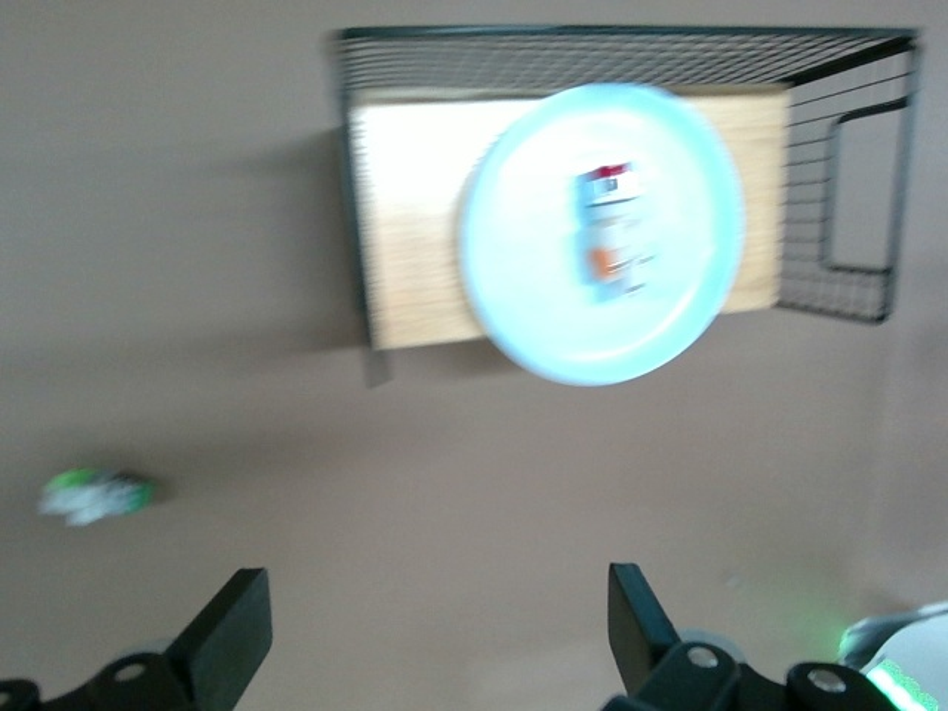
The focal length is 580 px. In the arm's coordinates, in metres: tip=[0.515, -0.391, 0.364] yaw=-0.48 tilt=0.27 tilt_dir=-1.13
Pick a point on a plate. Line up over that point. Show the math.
Plate: at (517, 283)
Spot straight below the gripper: (377, 332)
Gap right in the image ≈ 0.082 m
Gap up in the image ≈ 0.059 m
Image right, in the arm's axes = (cos(yaw), sin(yaw)) = (cos(-0.48), sin(-0.48)) = (0.887, -0.462)
Image up, in the arm's axes = (-sin(yaw), cos(yaw)) = (0.462, 0.887)
Move = gap right × image right + gap up × image up = 0.082 × (0.887, -0.462) + 0.059 × (0.462, 0.887) = (0.100, 0.014) m
Target = tip + move = (0.515, -0.391) + (0.100, 0.014) = (0.615, -0.377) m
Distance to move = √(0.100² + 0.014²) = 0.101 m
Lined up to begin with (within 0.02 m)? 0.101 ≥ 0.02, so no
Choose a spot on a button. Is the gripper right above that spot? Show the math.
Button: at (613, 234)
Spot straight below the gripper: (377, 332)
Gap right in the image ≈ 0.140 m
Gap up in the image ≈ 0.088 m
Image right, in the arm's axes = (cos(yaw), sin(yaw)) = (cos(-0.48), sin(-0.48)) = (0.887, -0.462)
Image up, in the arm's axes = (-sin(yaw), cos(yaw)) = (0.462, 0.887)
Move = gap right × image right + gap up × image up = 0.140 × (0.887, -0.462) + 0.088 × (0.462, 0.887) = (0.165, 0.013) m
Target = tip + move = (0.515, -0.391) + (0.165, 0.013) = (0.680, -0.378) m
Distance to move = √(0.165² + 0.013²) = 0.166 m
Lined up (within 0.02 m)? 0.166 ≥ 0.02, so no
